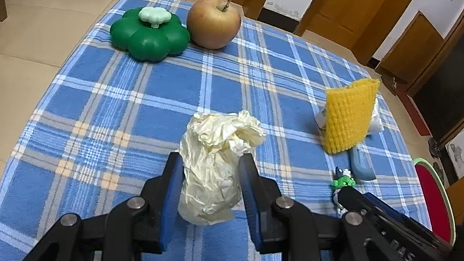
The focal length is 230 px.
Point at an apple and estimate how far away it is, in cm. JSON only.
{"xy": [213, 21], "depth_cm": 26.3}
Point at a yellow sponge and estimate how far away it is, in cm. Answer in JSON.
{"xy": [350, 105], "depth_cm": 21.9}
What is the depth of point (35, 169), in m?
0.129
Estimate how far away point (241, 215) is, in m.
0.164
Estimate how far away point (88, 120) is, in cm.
17.6
